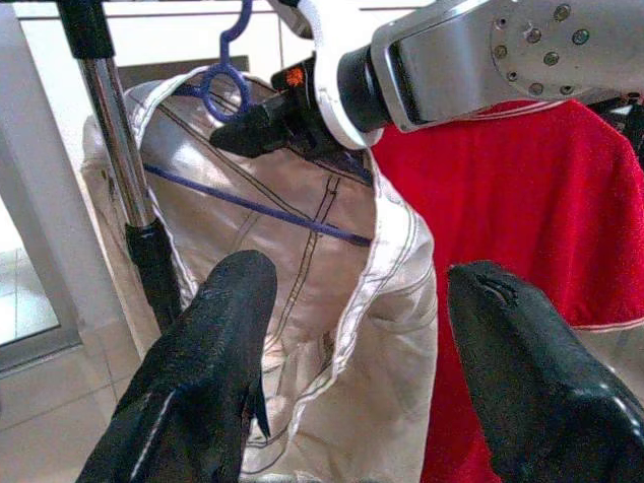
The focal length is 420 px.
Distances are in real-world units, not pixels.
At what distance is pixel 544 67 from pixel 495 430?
0.162 m

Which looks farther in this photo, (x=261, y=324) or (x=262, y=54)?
(x=262, y=54)

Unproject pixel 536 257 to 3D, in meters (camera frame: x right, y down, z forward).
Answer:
(0.241, 0.018, 0.463)

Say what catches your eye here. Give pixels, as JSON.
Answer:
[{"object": "garment", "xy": [301, 303]}]

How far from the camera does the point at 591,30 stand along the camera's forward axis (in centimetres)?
15.9

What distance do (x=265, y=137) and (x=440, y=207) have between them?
26.7 centimetres

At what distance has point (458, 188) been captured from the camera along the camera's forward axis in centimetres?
45.8

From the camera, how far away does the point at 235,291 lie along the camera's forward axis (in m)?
0.079

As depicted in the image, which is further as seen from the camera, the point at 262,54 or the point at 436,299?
the point at 262,54

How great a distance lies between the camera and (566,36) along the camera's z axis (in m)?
0.164

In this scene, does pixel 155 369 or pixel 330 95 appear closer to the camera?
pixel 155 369

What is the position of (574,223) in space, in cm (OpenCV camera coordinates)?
(26.9, -1.9, 43.8)

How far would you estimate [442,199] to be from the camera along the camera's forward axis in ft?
1.530

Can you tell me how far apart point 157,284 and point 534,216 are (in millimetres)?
386

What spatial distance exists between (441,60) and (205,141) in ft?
0.688

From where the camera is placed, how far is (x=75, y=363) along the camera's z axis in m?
1.020

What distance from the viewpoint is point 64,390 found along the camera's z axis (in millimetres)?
967

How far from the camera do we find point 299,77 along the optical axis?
239mm
